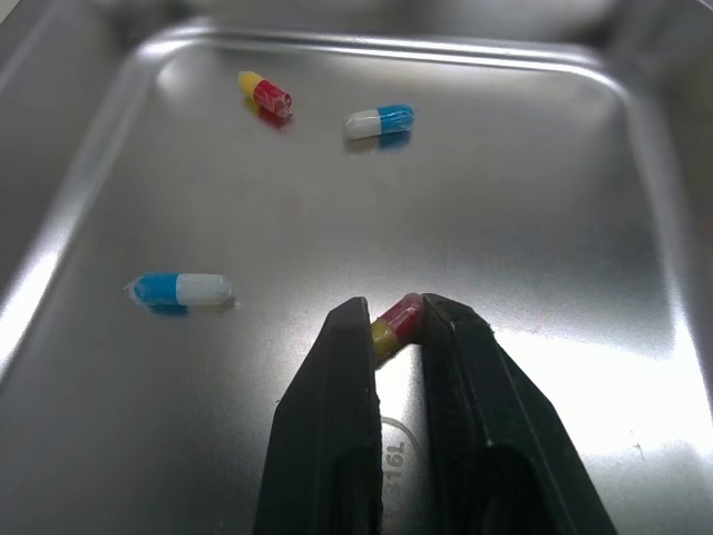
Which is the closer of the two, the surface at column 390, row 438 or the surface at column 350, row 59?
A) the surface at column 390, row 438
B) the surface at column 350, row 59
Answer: A
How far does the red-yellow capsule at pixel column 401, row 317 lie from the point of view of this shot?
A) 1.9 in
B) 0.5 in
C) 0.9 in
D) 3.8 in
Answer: D
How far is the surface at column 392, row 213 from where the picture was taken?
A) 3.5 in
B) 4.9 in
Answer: B
